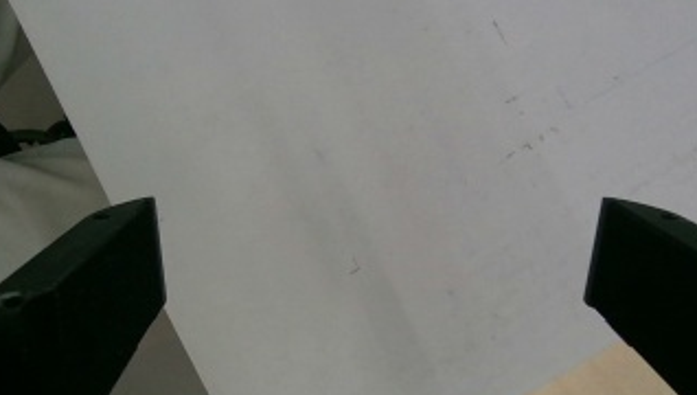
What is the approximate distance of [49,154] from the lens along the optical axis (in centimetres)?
38.8

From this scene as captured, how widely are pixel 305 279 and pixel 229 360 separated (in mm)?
59

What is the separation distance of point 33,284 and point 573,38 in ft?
0.957

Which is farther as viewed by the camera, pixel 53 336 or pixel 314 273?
pixel 314 273

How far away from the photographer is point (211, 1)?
26.5 centimetres

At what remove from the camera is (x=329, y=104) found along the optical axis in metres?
0.265

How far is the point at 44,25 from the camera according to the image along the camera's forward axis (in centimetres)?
26.0

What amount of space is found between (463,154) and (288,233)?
0.106m

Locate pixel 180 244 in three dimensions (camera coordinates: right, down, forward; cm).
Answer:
(-9.1, 2.5, 25.5)

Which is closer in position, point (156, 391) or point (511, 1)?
point (511, 1)

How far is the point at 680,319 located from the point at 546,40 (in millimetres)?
232

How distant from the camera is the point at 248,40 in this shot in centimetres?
26.5

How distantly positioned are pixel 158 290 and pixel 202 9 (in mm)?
217

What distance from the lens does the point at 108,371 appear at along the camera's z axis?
2.98 inches

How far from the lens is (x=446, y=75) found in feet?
0.884

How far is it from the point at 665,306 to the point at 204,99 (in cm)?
23.5

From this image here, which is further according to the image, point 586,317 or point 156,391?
point 156,391

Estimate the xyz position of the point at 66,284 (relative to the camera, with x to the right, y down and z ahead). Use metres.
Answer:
(-0.039, 0.012, 0.065)

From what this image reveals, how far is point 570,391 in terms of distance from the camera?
0.858 ft

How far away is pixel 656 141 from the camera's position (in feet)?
0.896

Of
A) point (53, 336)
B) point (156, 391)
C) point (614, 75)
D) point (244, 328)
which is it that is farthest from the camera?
point (156, 391)

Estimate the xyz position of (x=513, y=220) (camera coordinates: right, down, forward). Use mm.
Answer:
(91, 12, 265)

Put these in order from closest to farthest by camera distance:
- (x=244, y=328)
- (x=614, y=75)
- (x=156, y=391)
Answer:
(x=244, y=328)
(x=614, y=75)
(x=156, y=391)
